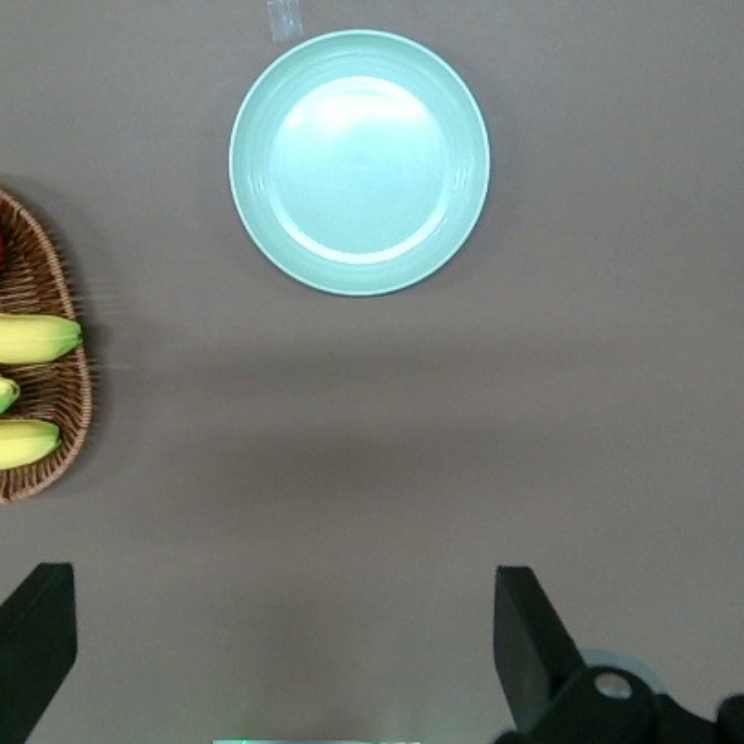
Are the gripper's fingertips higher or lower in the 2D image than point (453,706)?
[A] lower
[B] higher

[B] higher

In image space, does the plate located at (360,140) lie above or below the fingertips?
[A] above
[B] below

[A] above

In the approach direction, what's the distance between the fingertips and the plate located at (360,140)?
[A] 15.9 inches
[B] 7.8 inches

[A] 15.9 inches

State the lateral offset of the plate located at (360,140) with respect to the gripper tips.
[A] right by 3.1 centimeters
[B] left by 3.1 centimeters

[A] right by 3.1 centimeters

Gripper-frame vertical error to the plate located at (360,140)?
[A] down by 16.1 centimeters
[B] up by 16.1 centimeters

[B] up by 16.1 centimeters

